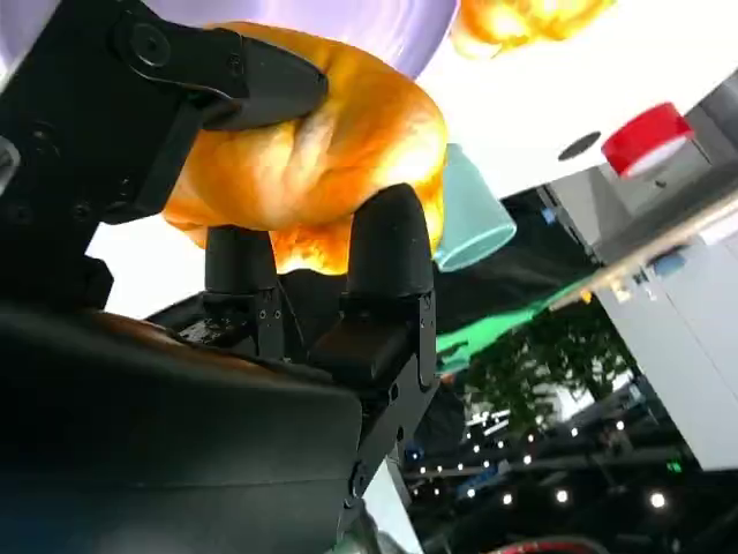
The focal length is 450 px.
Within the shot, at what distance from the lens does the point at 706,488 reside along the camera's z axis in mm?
3122

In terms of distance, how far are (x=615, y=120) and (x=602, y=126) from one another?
1.6 cm

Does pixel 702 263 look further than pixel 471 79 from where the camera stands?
Yes

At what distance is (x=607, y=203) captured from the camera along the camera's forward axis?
1.894 metres

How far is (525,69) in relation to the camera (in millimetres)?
346

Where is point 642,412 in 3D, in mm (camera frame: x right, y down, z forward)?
(2300, 1105, 3769)

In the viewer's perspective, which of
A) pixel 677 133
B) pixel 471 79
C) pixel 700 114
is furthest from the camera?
pixel 700 114

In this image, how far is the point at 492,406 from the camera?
4.261 metres

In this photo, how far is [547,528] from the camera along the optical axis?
3.970 meters

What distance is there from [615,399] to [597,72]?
4.267 metres

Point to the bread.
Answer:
[336, 151]

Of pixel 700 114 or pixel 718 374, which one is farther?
pixel 718 374

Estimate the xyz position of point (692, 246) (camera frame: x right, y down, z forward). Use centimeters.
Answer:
(136.4, -14.9, 188.9)

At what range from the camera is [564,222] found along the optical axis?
109.5 centimetres

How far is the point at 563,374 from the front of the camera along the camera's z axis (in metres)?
4.147

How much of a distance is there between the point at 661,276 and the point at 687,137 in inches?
72.25

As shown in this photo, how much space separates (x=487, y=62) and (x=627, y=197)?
1820 millimetres

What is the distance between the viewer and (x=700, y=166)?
167.4 cm
